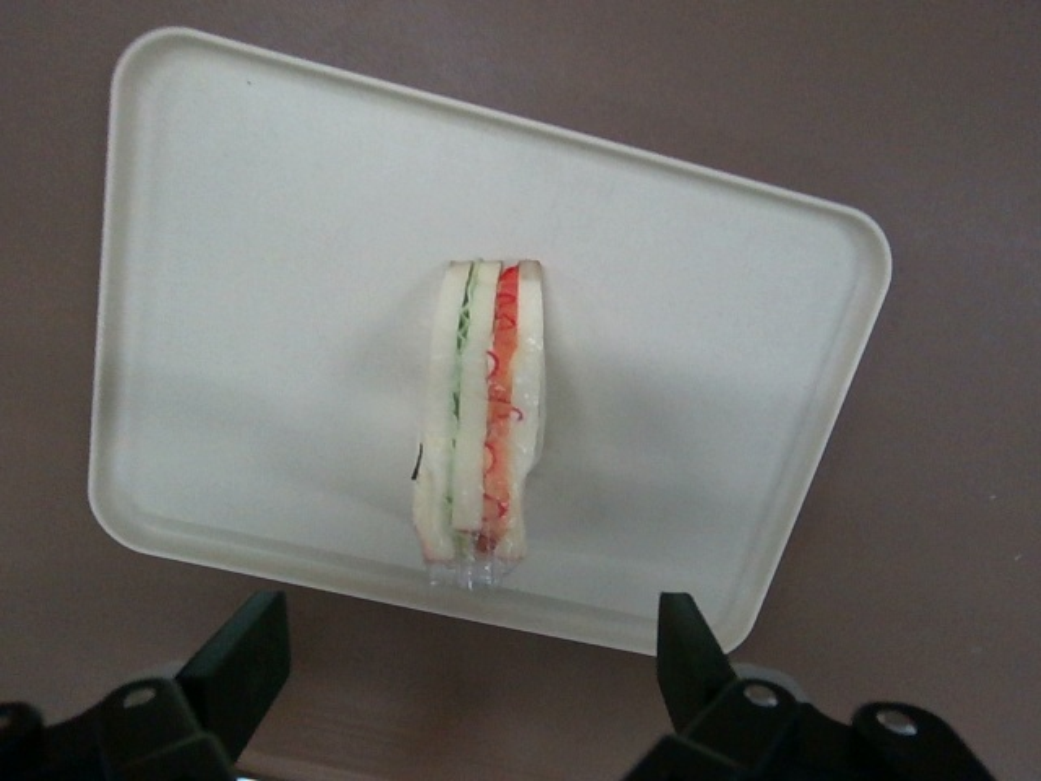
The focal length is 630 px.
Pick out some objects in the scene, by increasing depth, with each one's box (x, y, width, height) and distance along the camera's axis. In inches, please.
1. wrapped sandwich: [413, 260, 132, 327]; 10.2 in
2. white plastic tray: [89, 29, 802, 623]; 12.1 in

